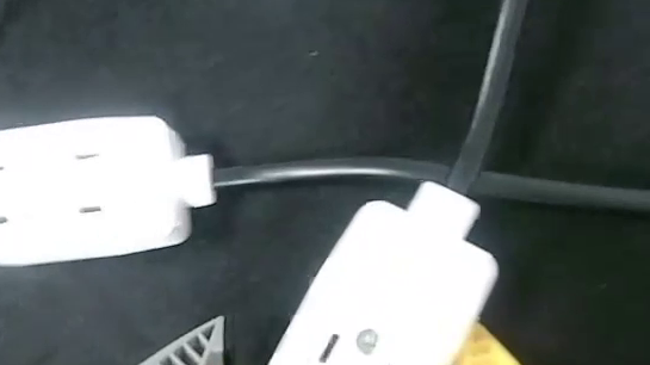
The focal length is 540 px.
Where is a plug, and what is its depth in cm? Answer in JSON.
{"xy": [394, 302], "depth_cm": 10.2}
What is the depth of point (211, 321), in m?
0.119
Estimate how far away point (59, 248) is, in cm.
11.8
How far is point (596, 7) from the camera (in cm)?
11.2
